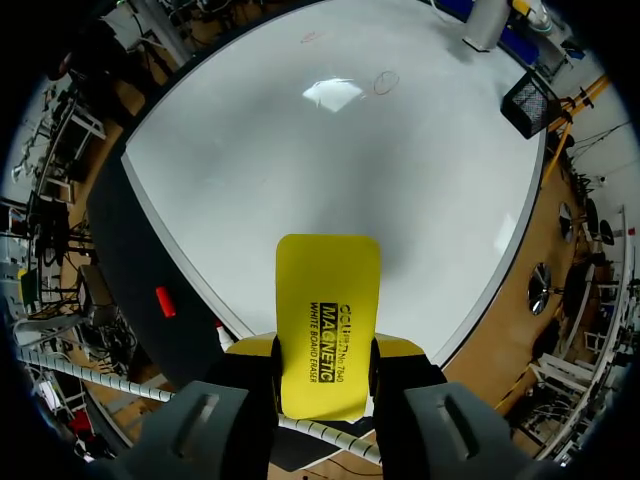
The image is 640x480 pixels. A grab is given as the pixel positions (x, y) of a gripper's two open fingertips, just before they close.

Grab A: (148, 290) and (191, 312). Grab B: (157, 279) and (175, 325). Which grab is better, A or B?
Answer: B

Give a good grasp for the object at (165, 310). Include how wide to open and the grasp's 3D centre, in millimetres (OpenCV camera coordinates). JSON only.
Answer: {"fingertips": [[159, 269], [178, 332]], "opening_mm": 83, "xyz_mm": [-196, 70, 201]}

